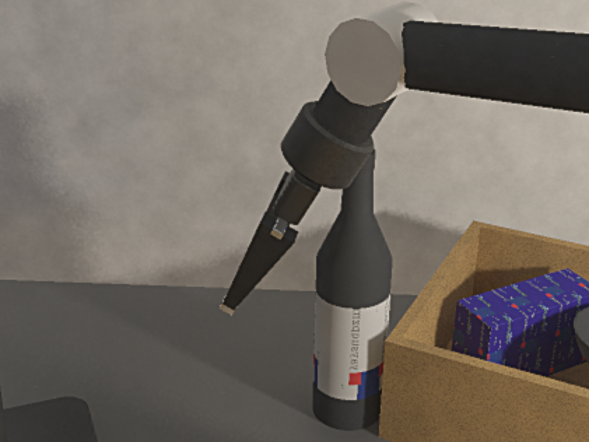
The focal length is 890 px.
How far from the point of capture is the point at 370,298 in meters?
0.86

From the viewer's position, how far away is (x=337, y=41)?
66.4 centimetres

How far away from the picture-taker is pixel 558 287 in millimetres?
1004

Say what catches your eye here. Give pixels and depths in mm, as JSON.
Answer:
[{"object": "bottle", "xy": [351, 311], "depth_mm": 866}, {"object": "monitor", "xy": [38, 431], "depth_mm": 916}]

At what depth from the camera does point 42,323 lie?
1109 millimetres

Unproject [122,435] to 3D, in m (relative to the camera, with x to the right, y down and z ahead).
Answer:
(-0.176, 0.220, 0.925)

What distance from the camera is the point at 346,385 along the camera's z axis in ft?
2.97

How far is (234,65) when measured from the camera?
1.19 meters

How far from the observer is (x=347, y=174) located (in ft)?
2.33

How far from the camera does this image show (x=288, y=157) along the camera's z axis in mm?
711
